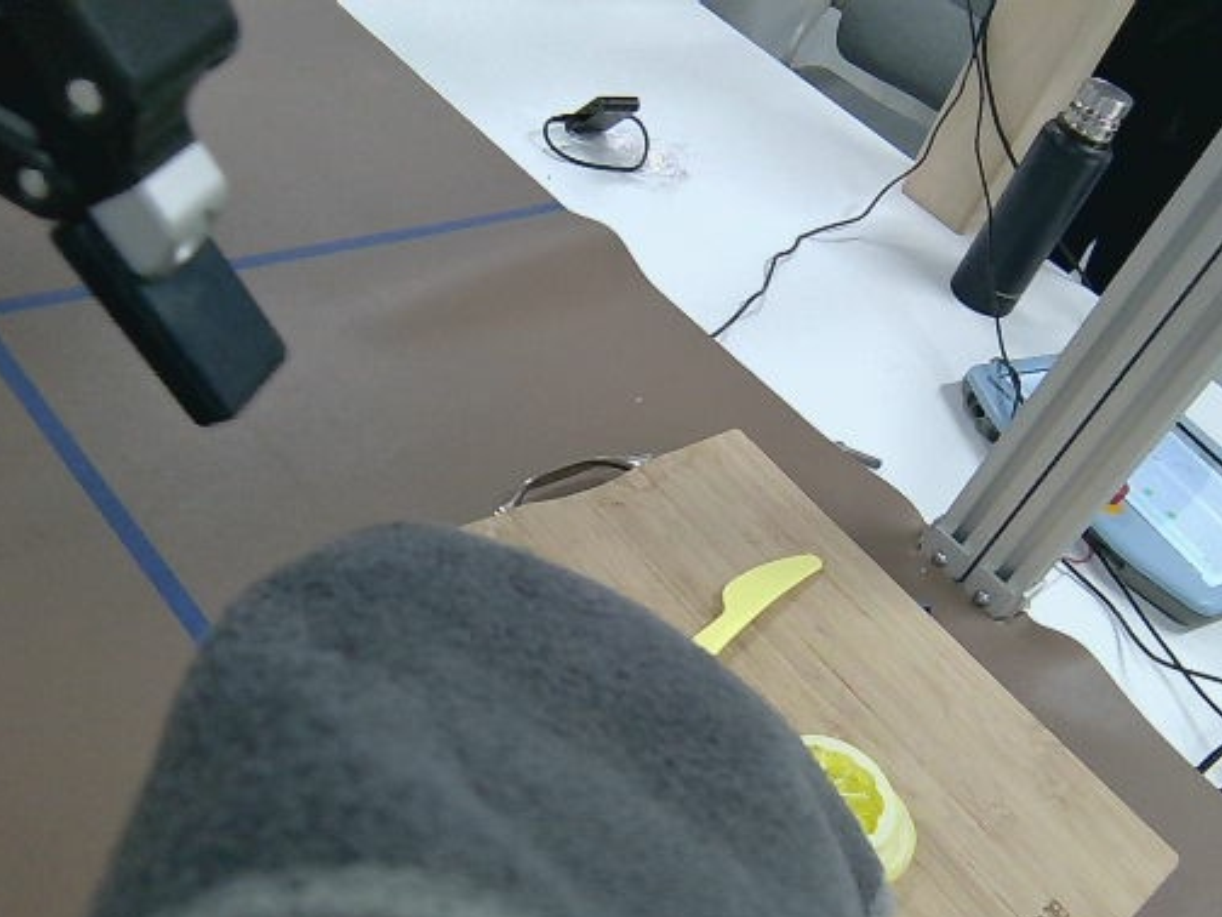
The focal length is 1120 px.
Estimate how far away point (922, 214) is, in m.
1.250
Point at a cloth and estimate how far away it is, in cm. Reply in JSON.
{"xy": [437, 741], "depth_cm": 12.1}
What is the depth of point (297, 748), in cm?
11.9
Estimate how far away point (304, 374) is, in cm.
60.0
